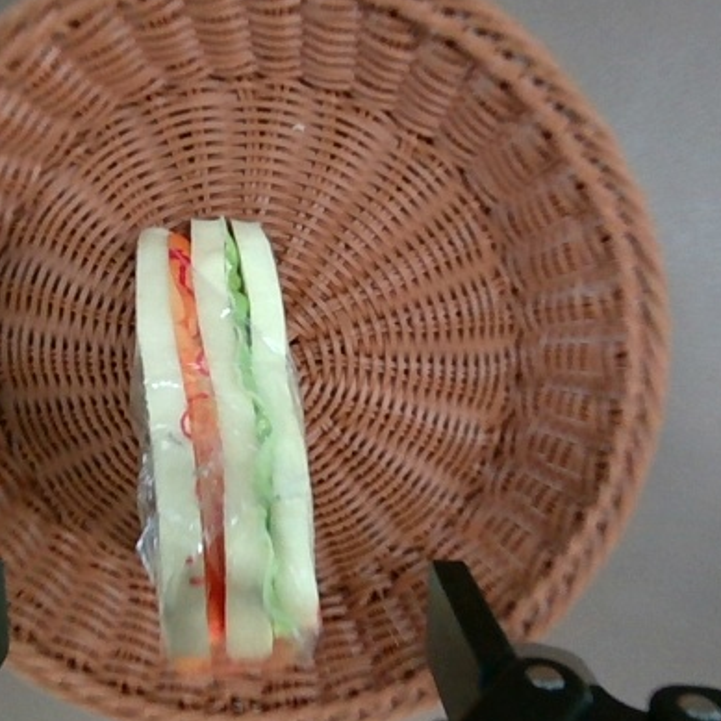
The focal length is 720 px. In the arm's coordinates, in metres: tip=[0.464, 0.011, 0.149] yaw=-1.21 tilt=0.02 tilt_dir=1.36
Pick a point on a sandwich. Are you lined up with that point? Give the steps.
Sandwich: pixel (219, 443)
Spot straight below the gripper: (235, 494)
Error right in the image ≈ -0.006 m
Error up in the image ≈ 0.013 m
Image right, in the arm's axes = (cos(yaw), sin(yaw)) = (cos(-1.21), sin(-1.21)) = (0.353, -0.936)
Image up, in the arm's axes = (-sin(yaw), cos(yaw)) = (0.936, 0.353)
Move = error right × image right + error up × image up = -0.006 × (0.353, -0.936) + 0.013 × (0.936, 0.353) = (0.010, 0.010) m
Target = tip + move = (0.464, 0.011) + (0.010, 0.010) = (0.474, 0.021) m
Distance to move = √(0.010² + 0.010²) = 0.014 m
Lined up (within 0.02 m)? 0.014 < 0.02, so yes
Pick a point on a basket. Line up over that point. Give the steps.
Basket: pixel (475, 258)
Spot straight below the gripper: (235, 494)
Error right in the image ≈ 0.090 m
Error up in the image ≈ 0.065 m
Image right, in the arm's axes = (cos(yaw), sin(yaw)) = (cos(-1.21), sin(-1.21)) = (0.353, -0.936)
Image up, in the arm's axes = (-sin(yaw), cos(yaw)) = (0.936, 0.353)
Move = error right × image right + error up × image up = 0.090 × (0.353, -0.936) + 0.065 × (0.936, 0.353) = (0.093, -0.061) m
Target = tip + move = (0.464, 0.011) + (0.093, -0.061) = (0.557, -0.050) m
Distance to move = √(0.093² + (-0.061)²) = 0.111 m
Lined up already (within 0.02 m)? 0.111 ≥ 0.02, so no
